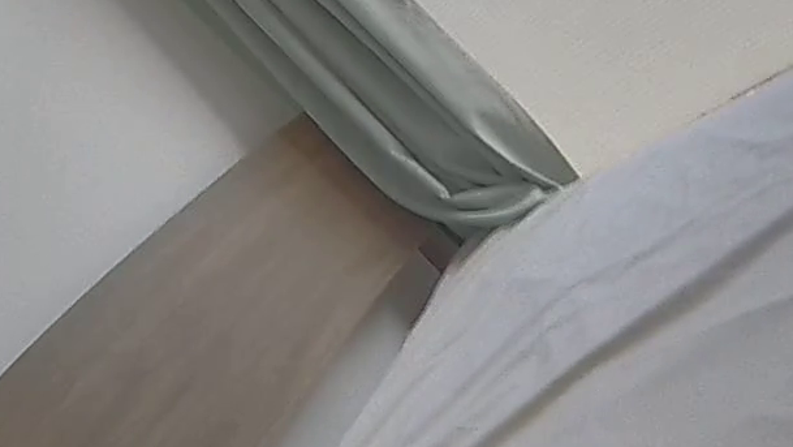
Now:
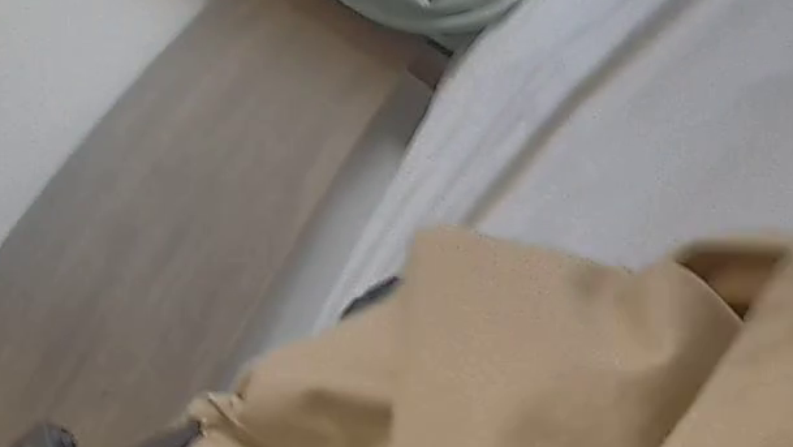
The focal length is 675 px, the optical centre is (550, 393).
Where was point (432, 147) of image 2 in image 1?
[435, 342]
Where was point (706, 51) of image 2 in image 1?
[712, 360]
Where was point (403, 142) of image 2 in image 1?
[405, 323]
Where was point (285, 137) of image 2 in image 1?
[297, 303]
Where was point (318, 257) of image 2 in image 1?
[310, 423]
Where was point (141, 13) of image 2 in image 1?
[181, 155]
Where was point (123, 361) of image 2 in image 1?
out of view
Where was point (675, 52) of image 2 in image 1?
[683, 348]
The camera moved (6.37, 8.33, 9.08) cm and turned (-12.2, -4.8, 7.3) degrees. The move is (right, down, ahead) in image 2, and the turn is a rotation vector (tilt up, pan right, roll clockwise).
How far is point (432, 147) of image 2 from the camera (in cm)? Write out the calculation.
In image 1: (435, 342)
Lens distortion: too large to triangulate
Estimated depth ≈ 105.1 cm
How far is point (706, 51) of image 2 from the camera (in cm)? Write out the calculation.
In image 1: (712, 360)
Lens distortion: too large to triangulate
Estimated depth ≈ 46.8 cm
